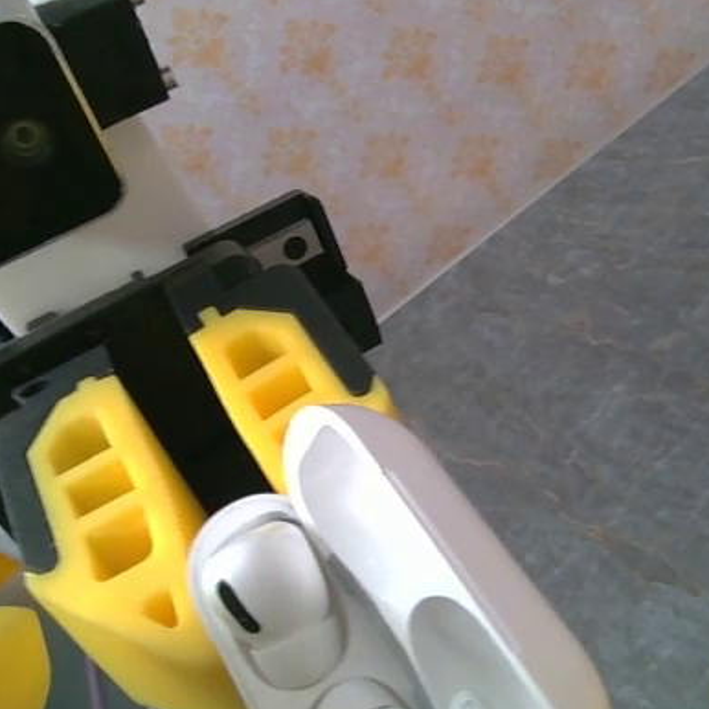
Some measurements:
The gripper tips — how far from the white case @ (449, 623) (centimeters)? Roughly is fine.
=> 1
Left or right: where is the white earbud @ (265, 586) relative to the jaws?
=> left
